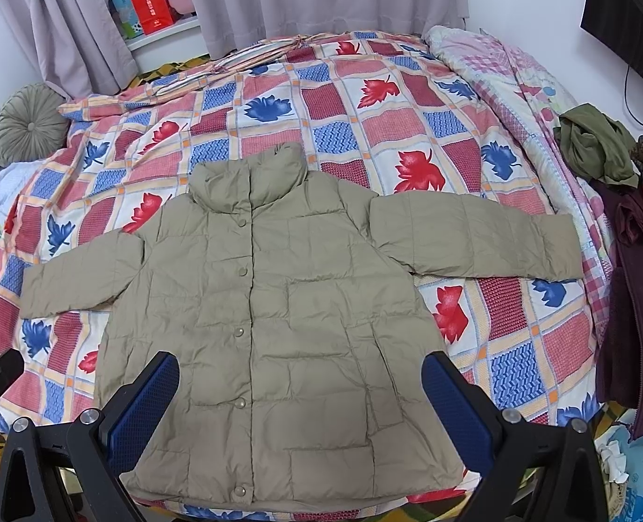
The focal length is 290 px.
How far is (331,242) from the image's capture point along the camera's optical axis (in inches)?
18.22

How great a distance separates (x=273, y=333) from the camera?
15.51 inches

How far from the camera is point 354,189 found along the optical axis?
0.52 m

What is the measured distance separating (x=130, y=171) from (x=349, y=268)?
1.959ft

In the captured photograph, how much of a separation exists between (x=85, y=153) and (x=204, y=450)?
2.905 ft

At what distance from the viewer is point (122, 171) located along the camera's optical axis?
597mm

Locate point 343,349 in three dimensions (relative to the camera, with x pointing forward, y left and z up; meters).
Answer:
(0.379, -0.030, -0.119)

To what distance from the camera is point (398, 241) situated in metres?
0.45

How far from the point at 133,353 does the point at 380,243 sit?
0.44 m

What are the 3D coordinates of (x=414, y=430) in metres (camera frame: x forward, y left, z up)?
(0.306, -0.121, -0.210)

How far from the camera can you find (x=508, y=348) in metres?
0.37

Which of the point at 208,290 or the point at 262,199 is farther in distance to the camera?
the point at 262,199

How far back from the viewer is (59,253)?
0.50 m

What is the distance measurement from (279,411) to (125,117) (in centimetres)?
91.0

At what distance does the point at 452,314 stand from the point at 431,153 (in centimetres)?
33.5

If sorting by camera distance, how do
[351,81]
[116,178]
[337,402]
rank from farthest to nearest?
[351,81] > [116,178] > [337,402]

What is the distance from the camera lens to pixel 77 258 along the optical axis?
0.47 meters

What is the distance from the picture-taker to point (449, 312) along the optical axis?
15.93 inches

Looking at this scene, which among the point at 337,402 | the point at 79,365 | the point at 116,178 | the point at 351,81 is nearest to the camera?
the point at 337,402

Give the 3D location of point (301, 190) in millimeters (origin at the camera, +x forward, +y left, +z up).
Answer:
(507, 34, 126)

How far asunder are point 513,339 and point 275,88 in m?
0.77

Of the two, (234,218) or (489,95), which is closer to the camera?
(234,218)

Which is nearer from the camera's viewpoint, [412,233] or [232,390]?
[232,390]
